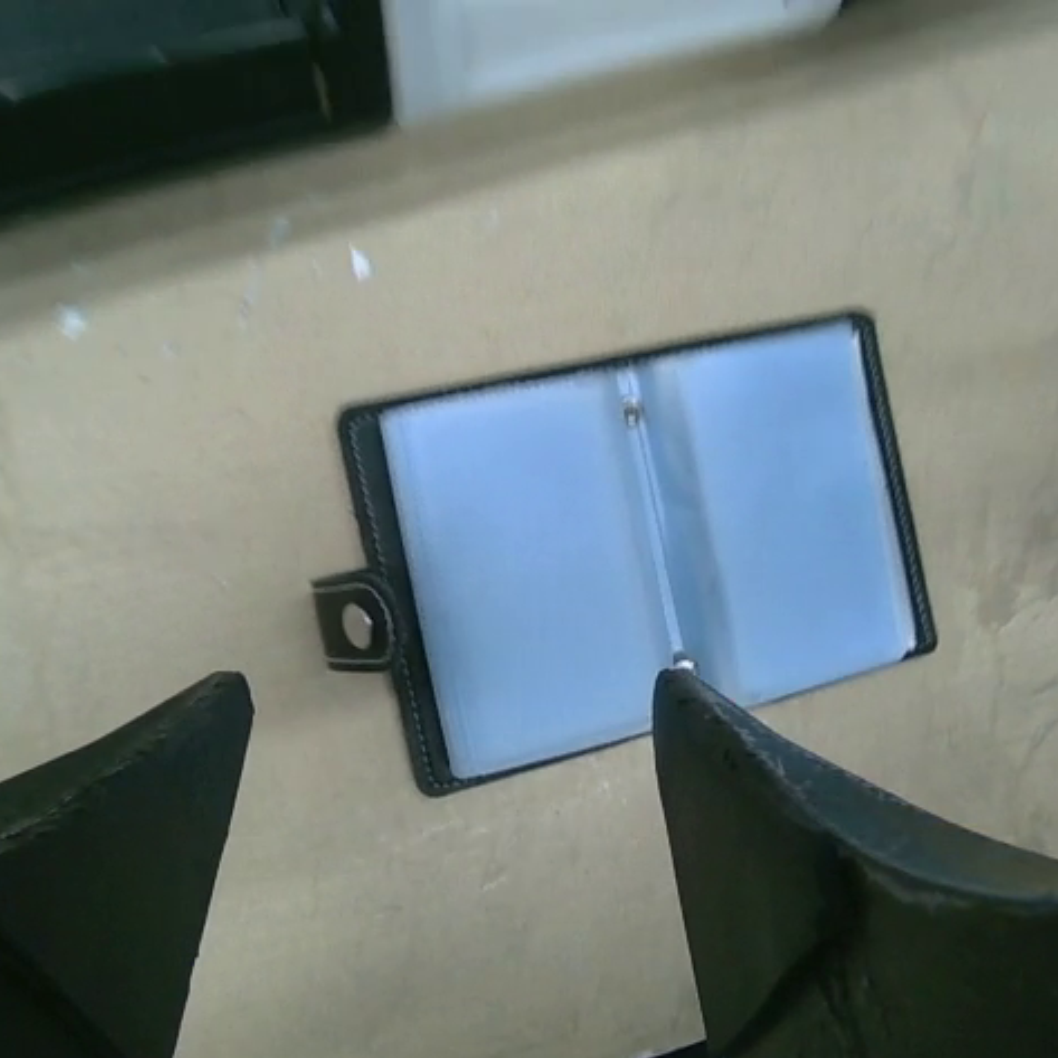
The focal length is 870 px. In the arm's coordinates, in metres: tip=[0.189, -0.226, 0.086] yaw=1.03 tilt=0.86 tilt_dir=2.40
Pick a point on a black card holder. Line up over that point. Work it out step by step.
Black card holder: pixel (367, 620)
Where the gripper would land: (393, 644)
Gap right in the image ≈ -0.007 m
Gap up in the image ≈ 0.005 m
Image right, in the arm's axes = (cos(yaw), sin(yaw)) = (cos(1.03), sin(1.03)) = (0.515, 0.857)
Image up, in the arm's axes = (-sin(yaw), cos(yaw)) = (-0.857, 0.515)
Move = gap right × image right + gap up × image up = -0.007 × (0.515, 0.857) + 0.005 × (-0.857, 0.515) = (-0.008, -0.003) m
Target = tip + move = (0.189, -0.226) + (-0.008, -0.003) = (0.181, -0.229) m
Length of the move = √((-0.008)² + (-0.003)²) = 0.009 m
Lined up before the move (within 0.02 m)? 0.009 < 0.02, so yes
